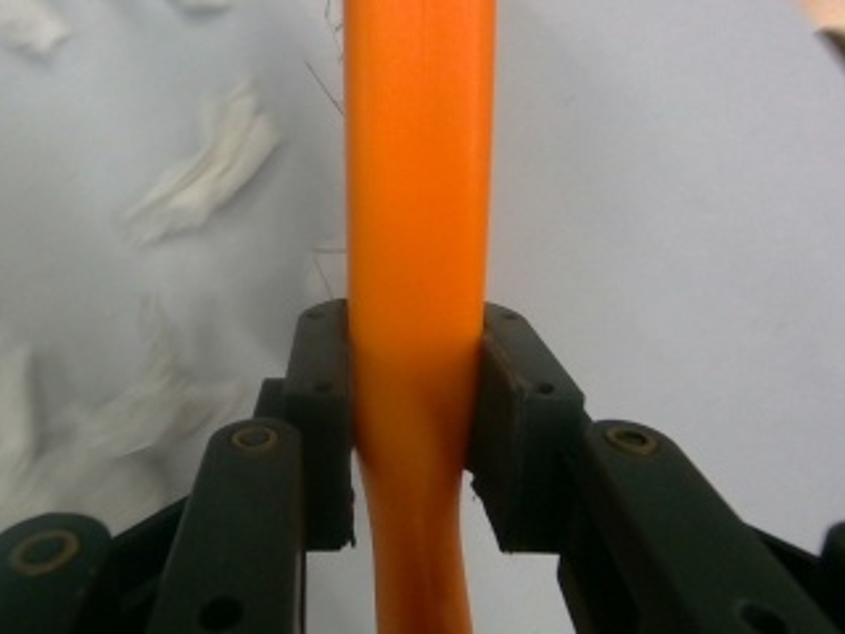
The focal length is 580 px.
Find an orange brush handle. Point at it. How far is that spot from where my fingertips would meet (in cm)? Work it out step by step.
Where the fingertips would meet: at (401, 349), depth: about 11.2 cm
Orange brush handle: at (415, 40), depth: about 7.8 cm
Ahead = object depth - fingertip depth = 7.8 - 11.2 = -3.4 cm
Right of the fingertips: about -0.1 cm
Down from the fingertips: about -4.4 cm
Total distance = sqrt(ahead^2 + right^2 + down^2) = sqrt((-3.4)^2 + (-0.1)^2 + (-4.4)^2) = 5.6 cm
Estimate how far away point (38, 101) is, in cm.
18.9
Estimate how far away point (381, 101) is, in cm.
8.0
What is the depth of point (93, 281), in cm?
18.5
